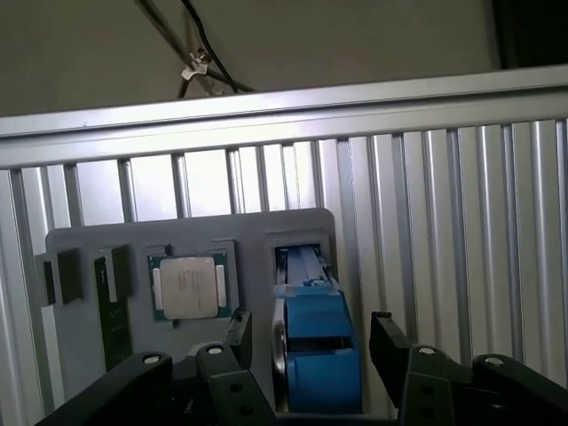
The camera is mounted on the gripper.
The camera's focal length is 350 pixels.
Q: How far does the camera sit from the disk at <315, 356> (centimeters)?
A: 9.7 cm.
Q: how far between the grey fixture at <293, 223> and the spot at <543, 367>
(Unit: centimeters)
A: 22.0 cm.
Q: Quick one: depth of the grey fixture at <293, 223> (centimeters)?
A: 24.5 cm.
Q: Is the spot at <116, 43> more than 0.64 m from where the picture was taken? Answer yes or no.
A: Yes.
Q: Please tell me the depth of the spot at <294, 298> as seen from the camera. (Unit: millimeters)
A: 115 mm.
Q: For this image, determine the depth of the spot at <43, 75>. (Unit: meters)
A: 1.007 m.
